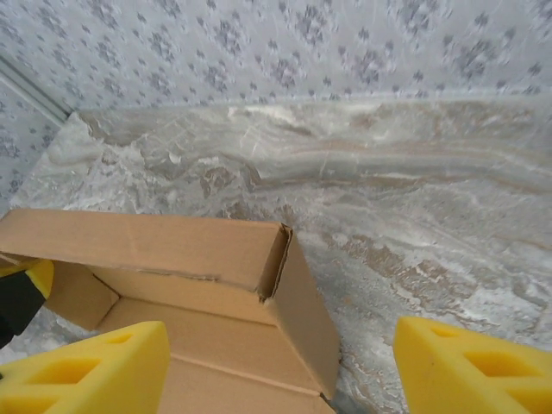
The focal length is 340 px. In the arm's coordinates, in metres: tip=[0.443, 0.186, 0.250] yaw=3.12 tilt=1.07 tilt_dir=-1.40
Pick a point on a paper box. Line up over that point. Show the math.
Paper box: pixel (285, 259)
Where the gripper would land: (374, 397)
Error right in the picture ≈ -0.020 m
Error up in the picture ≈ 0.057 m
Picture right, in the arm's axes = (cos(yaw), sin(yaw)) = (cos(3.12), sin(3.12)) = (-1.000, 0.022)
Picture up, in the arm's axes = (-sin(yaw), cos(yaw)) = (-0.022, -1.000)
Move = error right × picture right + error up × picture up = -0.020 × (-1.000, 0.022) + 0.057 × (-0.022, -1.000) = (0.019, -0.057) m
New position = tip + move = (0.443, 0.186) + (0.019, -0.057) = (0.462, 0.129) m
Length of the move = √(0.019² + (-0.057)²) = 0.060 m
Lined up to begin with (within 0.02 m)? 0.060 ≥ 0.02, so no
